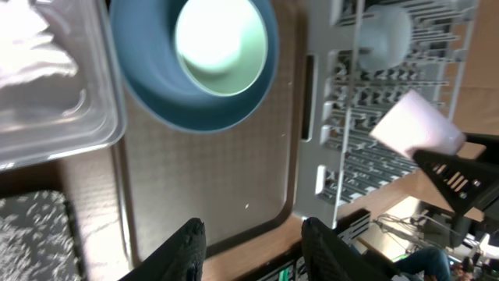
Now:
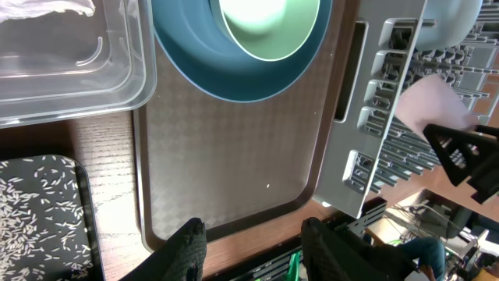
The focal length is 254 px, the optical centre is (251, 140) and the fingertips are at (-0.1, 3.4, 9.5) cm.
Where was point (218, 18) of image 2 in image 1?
[179, 66]
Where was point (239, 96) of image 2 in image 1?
[208, 127]
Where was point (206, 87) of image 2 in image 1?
[176, 123]
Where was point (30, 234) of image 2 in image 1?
[24, 268]
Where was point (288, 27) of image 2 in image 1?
[244, 65]
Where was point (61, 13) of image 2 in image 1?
[49, 76]
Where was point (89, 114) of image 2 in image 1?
[73, 153]
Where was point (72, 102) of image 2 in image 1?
[59, 145]
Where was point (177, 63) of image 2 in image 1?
[149, 105]
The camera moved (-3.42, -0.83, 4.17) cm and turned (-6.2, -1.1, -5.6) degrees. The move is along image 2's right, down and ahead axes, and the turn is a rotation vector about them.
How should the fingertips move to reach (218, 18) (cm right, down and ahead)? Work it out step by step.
Same point in image 1: (179, 66)
Lens distortion: small
Corrected for the turn = (179, 66) rotated by (6.2, 1.1, 5.6) degrees = (191, 29)
Disparity in x = 191 − 218 = -27 px
Pixels from centre = 191 − 251 = -60 px
Depth = (focal length × move right − pixels from centre × move ahead) ÷ disparity = (254 × (-3.42) − (-60) × 4.17) ÷ (-27) = (-868.68 − (-250.2)) ÷ (-27) = -618.48 ÷ (-27) = 22.9 cm
Right of the camera = (x − centre x) × depth ÷ focal length = (218 − 251) × 22.9 ÷ 254 = -3.0 cm
Down from the camera = (y − centre y) × depth ÷ focal length = (18 − 140) × 22.9 ÷ 254 = -11.0 cm
From the fingertips = (right, down, depth) − fingertips = (-3.0, -11.0, 22.9) − (-0.1, 3.4, 9.5) = (-2.9, -14.4, 13.4) cm
Between the fingers? no
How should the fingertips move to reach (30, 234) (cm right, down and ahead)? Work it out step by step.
Same point in image 1: (24, 268)
Lens distortion: small
Corrected for the turn = (24, 268) rotated by (6.2, 1.1, 5.6) degrees = (32, 213)
Disparity in y = 213 − 234 = -21 px
Pixels from centre = 213 − 140 = 73 px
Depth = (focal length × move down − pixels from centre × move ahead) ÷ disparity = (254 × (-0.83) − 73 × 4.17) ÷ (-21) = (-210.82 − 304.41) ÷ (-21) = -515.23 ÷ (-21) = 24.5 cm
Right of the camera ≈ -21.6 cm
Down from the camera ≈ 9.2 cm
From the fingertips = (right, down, depth) − fingertips = (-21.6, 9.2, 24.5) − (-0.1, 3.4, 9.5) = (-21.5, 5.8, 15.0) cm
Between the fingers? no
